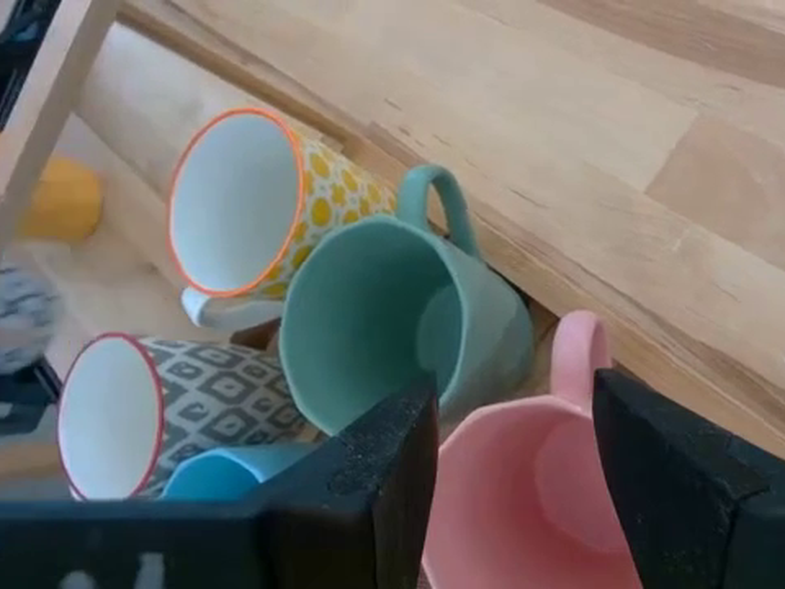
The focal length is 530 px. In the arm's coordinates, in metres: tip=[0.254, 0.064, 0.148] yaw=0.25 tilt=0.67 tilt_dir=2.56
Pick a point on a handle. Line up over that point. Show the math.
Handle: at (579, 342)
Spot straight below the gripper: (656, 373)
Gap right in the picture ≈ -0.012 m
Gap up in the picture ≈ 0.012 m
Picture right, in the arm's axes = (cos(yaw), sin(yaw)) = (cos(0.25), sin(0.25)) = (0.969, 0.247)
Picture up, in the arm's axes = (-sin(yaw), cos(yaw)) = (-0.247, 0.969)
Move = gap right × picture right + gap up × picture up = -0.012 × (0.969, 0.247) + 0.012 × (-0.247, 0.969) = (-0.015, 0.009) m
Goal = tip + move = (0.254, 0.064) + (-0.015, 0.009) = (0.239, 0.073) m
Distance to move = √((-0.015)² + 0.009²) = 0.017 m
Lined up to begin with (within 0.02 m)? 0.017 < 0.02, so yes
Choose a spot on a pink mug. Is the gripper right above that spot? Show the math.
Pink mug: at (525, 526)
Spot straight below the gripper: (656, 373)
Gap right in the picture ≈ -0.055 m
Gap up in the picture ≈ -0.070 m
Picture right, in the arm's axes = (cos(yaw), sin(yaw)) = (cos(0.25), sin(0.25)) = (0.969, 0.247)
Picture up, in the arm's axes = (-sin(yaw), cos(yaw)) = (-0.247, 0.969)
Move = gap right × picture right + gap up × picture up = -0.055 × (0.969, 0.247) + (-0.070) × (-0.247, 0.969) = (-0.036, -0.081) m
Goal = tip + move = (0.254, 0.064) + (-0.036, -0.081) = (0.218, -0.017) m
Distance to move = √((-0.036)² + (-0.081)²) = 0.089 m
Lined up (within 0.02 m)? 0.089 ≥ 0.02, so no
